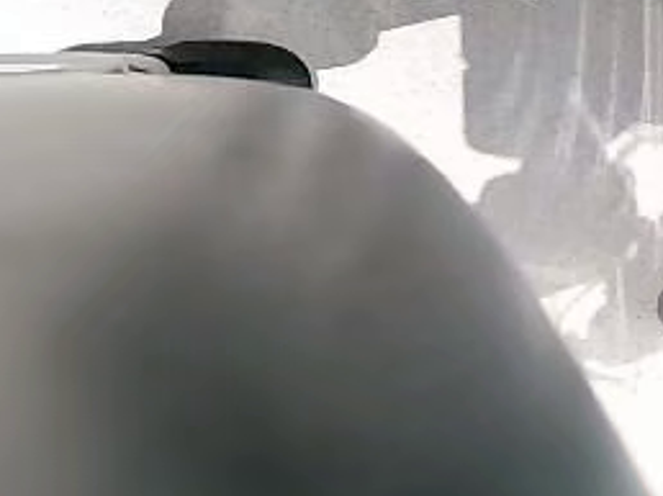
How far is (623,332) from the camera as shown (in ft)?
2.459

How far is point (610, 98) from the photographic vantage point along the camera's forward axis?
69.8 centimetres

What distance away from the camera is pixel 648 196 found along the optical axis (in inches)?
28.42

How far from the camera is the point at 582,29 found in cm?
68.3

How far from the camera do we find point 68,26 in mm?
644

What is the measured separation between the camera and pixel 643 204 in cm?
72.3

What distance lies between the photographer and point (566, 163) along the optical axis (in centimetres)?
70.8

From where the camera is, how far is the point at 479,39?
678mm

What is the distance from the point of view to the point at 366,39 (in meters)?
0.669
